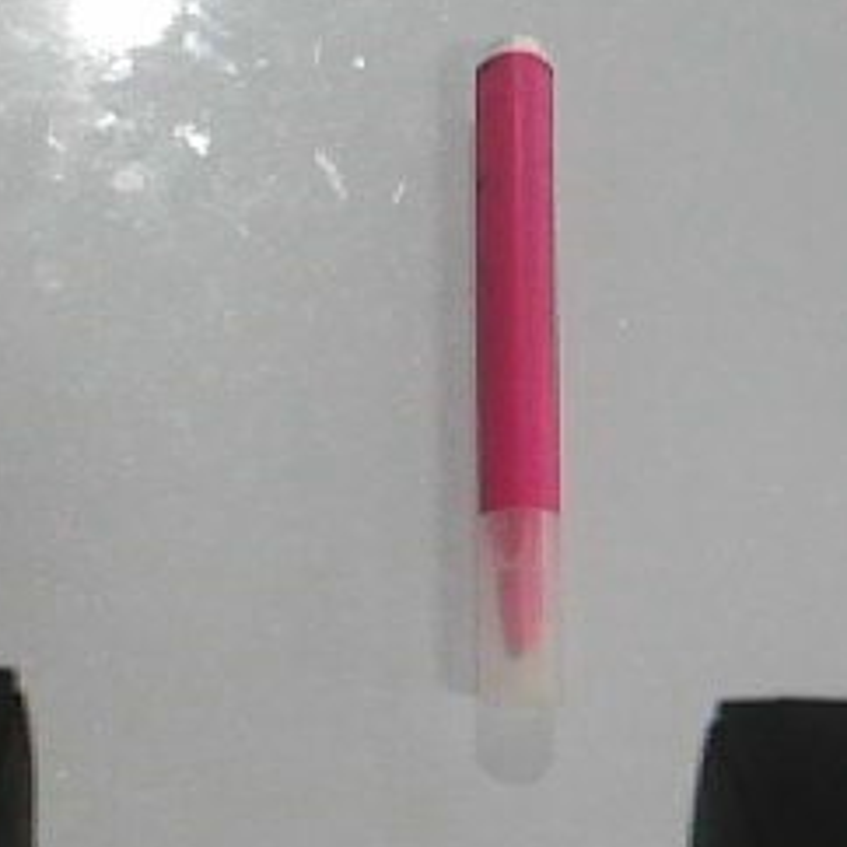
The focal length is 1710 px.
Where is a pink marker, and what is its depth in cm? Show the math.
Pixel: (519, 414)
Endpoints: (518, 40), (518, 701)
Size in pixels = 701 - 40 = 661 px
Real size: about 12.8 cm
Depth = focal length * real size / size in pixels = 1710 * 12.8 / 661 = 33.1 cm
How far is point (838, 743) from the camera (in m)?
0.106
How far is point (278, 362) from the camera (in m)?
0.330
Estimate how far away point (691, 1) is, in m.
0.363
